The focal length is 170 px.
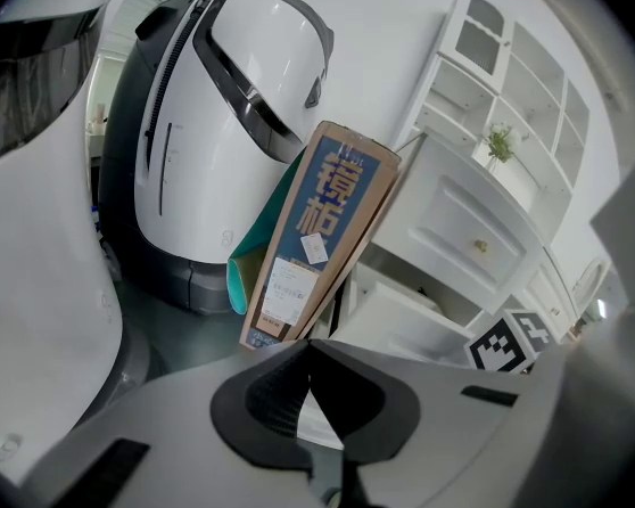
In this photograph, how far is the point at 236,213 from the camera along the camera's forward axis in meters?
0.417

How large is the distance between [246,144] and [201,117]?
11.9 centimetres

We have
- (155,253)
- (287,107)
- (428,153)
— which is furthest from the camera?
(155,253)

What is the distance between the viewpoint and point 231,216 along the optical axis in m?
0.414

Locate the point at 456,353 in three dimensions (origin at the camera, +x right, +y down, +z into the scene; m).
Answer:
(0.227, 0.158, 0.214)

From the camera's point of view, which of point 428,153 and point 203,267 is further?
point 203,267

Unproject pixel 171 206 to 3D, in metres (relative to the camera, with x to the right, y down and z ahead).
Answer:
(-0.369, -0.124, 0.348)

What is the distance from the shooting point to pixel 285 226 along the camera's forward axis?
1.076ft

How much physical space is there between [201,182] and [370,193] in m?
0.370

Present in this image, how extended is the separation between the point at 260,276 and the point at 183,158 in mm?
333

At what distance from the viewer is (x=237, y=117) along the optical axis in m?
0.299

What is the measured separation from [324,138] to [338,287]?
1.017 ft

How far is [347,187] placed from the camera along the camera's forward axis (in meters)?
0.283

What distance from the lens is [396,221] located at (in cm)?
29.5

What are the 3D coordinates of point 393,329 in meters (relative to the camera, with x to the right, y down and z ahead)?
(0.102, 0.100, 0.210)

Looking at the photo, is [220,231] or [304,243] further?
[220,231]

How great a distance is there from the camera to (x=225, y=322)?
0.555m

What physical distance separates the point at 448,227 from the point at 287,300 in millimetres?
376

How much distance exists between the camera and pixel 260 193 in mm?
435

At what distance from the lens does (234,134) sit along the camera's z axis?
12.43 inches

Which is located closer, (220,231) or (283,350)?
(283,350)

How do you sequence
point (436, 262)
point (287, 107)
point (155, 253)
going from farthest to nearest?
point (155, 253) > point (287, 107) > point (436, 262)

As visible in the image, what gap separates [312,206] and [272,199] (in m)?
0.098
